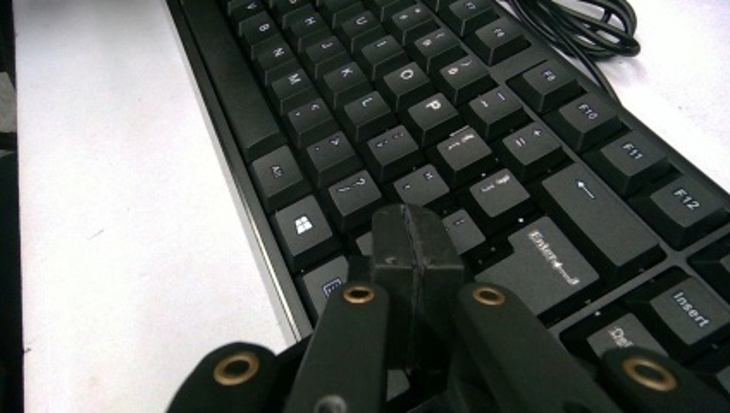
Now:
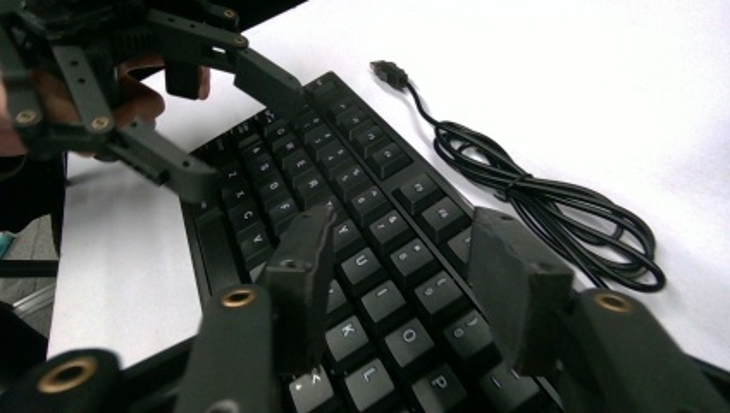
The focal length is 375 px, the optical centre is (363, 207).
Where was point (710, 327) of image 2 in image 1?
[665, 91]
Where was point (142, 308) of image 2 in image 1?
[122, 81]
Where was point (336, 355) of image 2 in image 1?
[335, 91]
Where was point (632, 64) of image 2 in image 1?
out of view
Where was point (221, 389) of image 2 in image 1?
on the gripper
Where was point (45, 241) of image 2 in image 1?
out of view
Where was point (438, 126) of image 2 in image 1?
out of view
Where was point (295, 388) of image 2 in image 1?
[293, 116]
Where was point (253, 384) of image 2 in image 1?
on the gripper
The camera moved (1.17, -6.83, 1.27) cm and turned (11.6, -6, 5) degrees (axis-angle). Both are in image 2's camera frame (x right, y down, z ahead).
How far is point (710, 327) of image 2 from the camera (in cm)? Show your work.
Match in image 1: (665, 91)
Lens distortion: small
Corrected for the turn = (665, 91) rotated by (-11.6, 6, -5) degrees = (709, 135)
Shift in y = 135 - 327 = -192 px
Pixels from centre = 135 - 207 = -72 px
Depth = (focal length · move down - pixels from centre · move ahead) / shift = (375 · (-6.83) - (-72) · 1.27) / (-192) = (-2561.25 - (-91.44)) / (-192) = -2469.81 / (-192) = 12.9 cm
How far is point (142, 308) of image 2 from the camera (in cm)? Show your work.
Match in image 1: (122, 81)
Lens distortion: small
Corrected for the turn = (122, 81) rotated by (-11.6, 6, -5) degrees = (176, 183)
Shift in y = 183 - 308 = -125 px
Pixels from centre = 183 - 207 = -24 px
Depth = (focal length · move down - pixels from centre · move ahead) / shift = (375 · (-6.83) - (-24) · 1.27) / (-125) = (-2561.25 - (-30.48)) / (-125) = -2530.77 / (-125) = 20.2 cm
